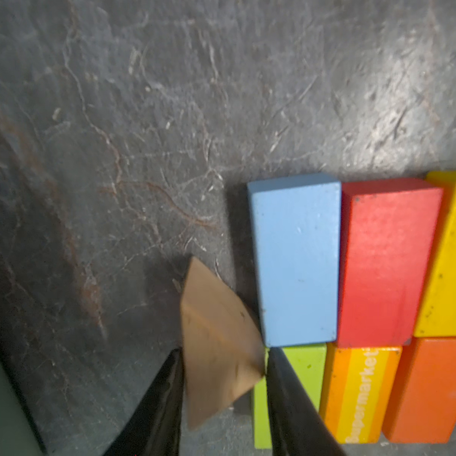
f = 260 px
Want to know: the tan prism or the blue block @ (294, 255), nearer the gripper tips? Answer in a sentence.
Go with the tan prism.
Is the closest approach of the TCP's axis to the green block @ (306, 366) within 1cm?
no
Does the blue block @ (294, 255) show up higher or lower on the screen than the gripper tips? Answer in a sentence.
The blue block @ (294, 255) is higher in the photo.
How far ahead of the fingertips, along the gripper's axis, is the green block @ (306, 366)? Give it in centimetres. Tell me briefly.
Something like 0.6cm.
